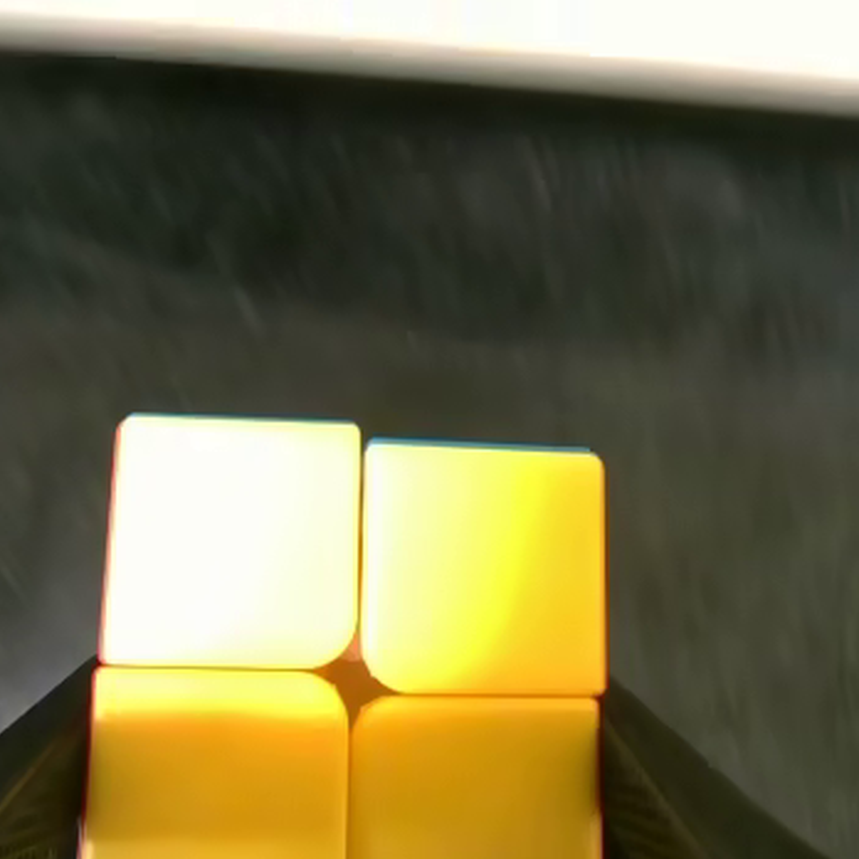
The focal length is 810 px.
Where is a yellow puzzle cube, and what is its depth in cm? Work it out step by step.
Position in the image: (218, 744)
Endpoints: (90, 767), (346, 767)
Apparent span = 346 − 90 = 256 px
Real span ≈ 2.6 cm
Depth = focal length × real span / apparent span = 810 × 2.6 / 256 = 8.2 cm
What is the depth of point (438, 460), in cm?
8.9
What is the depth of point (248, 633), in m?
0.085
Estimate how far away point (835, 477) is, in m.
0.229
